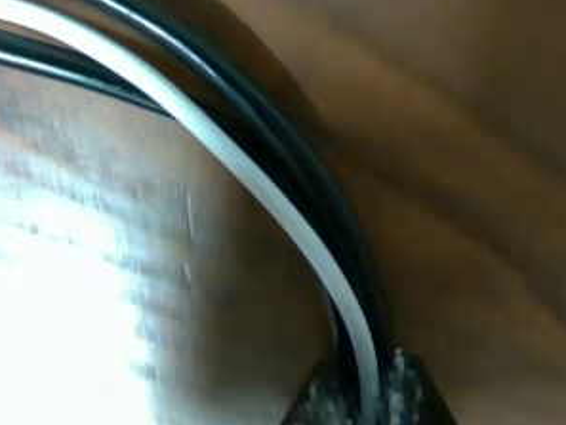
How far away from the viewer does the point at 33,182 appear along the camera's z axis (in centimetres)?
9.1

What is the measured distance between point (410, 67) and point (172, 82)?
3.3cm

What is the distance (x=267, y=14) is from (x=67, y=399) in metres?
0.065

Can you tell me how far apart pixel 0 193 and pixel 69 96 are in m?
0.017

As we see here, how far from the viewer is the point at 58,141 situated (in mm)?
90

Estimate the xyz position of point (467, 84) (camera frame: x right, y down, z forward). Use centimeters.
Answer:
(2.7, -1.8, 8.6)

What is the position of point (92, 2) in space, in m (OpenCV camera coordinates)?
(-0.025, -0.027, 0.083)

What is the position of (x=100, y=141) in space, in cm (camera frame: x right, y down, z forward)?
(-2.5, -1.0, 8.9)

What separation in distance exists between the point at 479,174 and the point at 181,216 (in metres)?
0.044

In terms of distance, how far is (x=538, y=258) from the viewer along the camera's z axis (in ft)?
0.302

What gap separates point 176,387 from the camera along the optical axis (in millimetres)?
98

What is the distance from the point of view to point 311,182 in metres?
0.088

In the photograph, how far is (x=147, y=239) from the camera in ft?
0.304

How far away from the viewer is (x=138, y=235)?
0.303 ft

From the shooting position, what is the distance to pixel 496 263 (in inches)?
3.64

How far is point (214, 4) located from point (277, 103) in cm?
1.6

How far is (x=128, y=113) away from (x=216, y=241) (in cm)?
2.2

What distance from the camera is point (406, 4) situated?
3.29 inches
